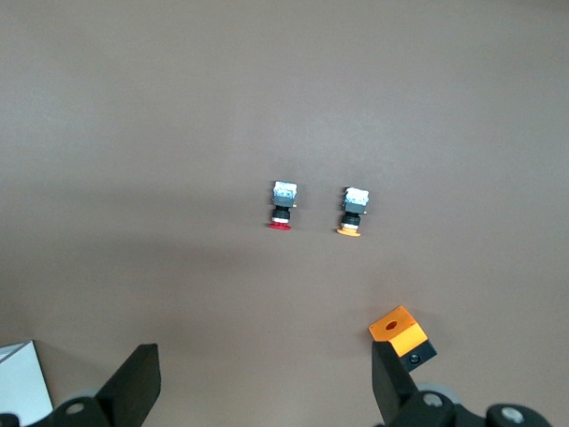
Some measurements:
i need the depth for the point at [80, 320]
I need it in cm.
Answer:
62.6
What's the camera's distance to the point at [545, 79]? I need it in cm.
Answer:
58.4
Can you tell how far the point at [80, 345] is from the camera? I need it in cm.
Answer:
63.2
